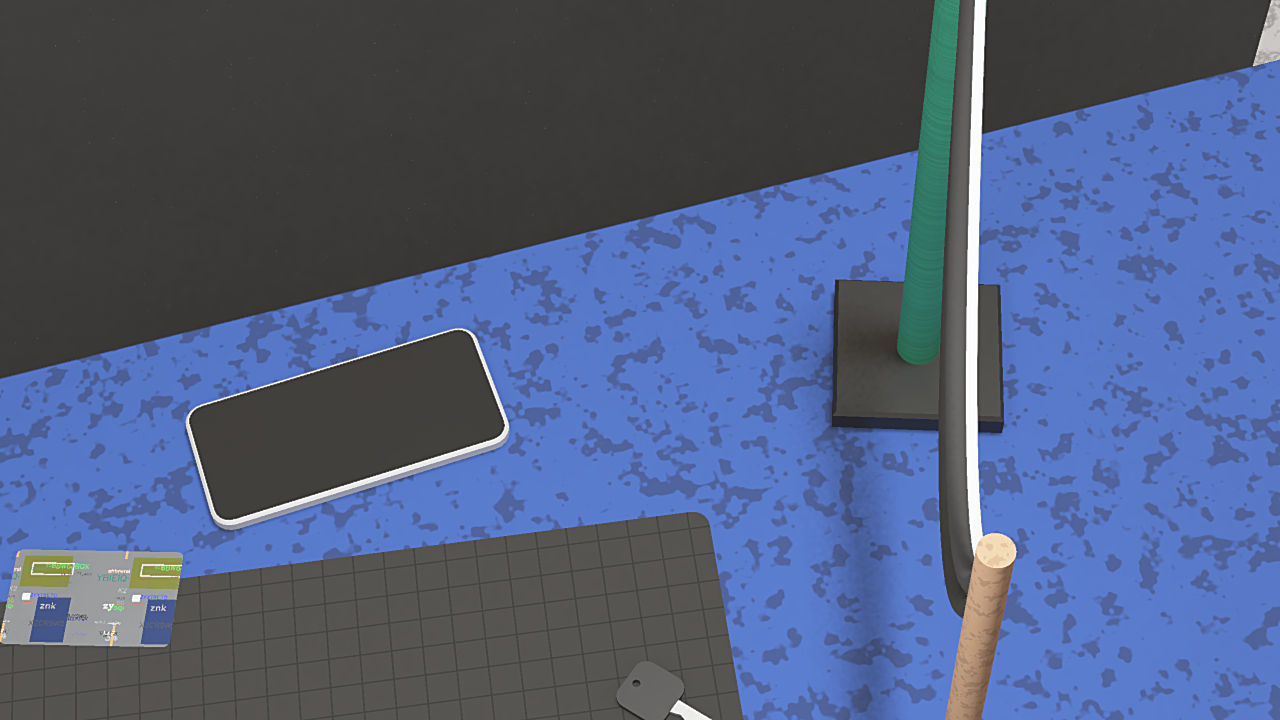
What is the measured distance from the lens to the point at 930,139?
1.105m

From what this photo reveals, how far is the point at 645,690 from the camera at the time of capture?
1.169 metres

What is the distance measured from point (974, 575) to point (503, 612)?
44.3cm

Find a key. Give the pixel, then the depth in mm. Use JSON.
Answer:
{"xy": [654, 694], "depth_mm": 1168}

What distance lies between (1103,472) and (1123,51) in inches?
23.45

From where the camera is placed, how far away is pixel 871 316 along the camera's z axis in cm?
127.5

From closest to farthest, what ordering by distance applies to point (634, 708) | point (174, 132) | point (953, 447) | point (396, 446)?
point (953, 447), point (634, 708), point (396, 446), point (174, 132)

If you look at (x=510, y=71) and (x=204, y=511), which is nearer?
(x=204, y=511)

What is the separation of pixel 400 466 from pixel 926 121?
13.20 inches

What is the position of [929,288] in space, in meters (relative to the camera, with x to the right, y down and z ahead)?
(0.145, -0.036, 1.200)

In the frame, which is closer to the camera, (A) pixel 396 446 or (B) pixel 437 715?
(B) pixel 437 715

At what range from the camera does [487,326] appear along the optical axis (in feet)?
4.254

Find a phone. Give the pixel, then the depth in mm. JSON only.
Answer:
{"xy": [346, 428], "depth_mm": 1253}

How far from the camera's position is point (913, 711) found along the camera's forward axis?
1163 millimetres

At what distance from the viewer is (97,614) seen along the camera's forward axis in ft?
3.949

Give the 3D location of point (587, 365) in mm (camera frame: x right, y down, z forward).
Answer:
(-28, 3, 1281)

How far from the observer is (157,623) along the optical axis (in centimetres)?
120.0

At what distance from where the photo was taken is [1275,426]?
124.7cm

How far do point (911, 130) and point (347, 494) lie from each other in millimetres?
665
